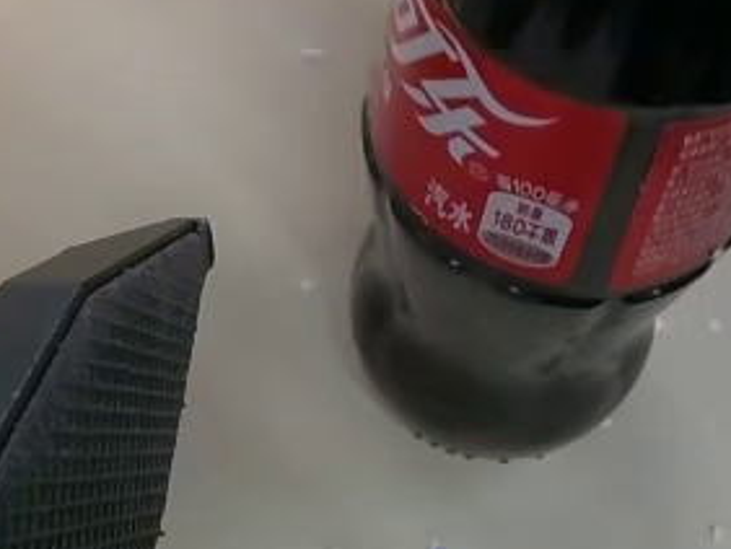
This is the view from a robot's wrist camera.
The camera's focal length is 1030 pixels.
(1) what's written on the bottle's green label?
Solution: The label's red, not green; it has white Chinese text, including 汽水.
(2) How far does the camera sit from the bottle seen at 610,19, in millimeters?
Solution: 99 millimetres.
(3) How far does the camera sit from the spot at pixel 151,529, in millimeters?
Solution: 89 millimetres.
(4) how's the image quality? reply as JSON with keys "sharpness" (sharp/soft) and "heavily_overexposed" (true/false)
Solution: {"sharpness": "soft", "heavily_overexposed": false}
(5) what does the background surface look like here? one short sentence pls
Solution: It's a plain, pale greyish-beige surface with a few small light specks.
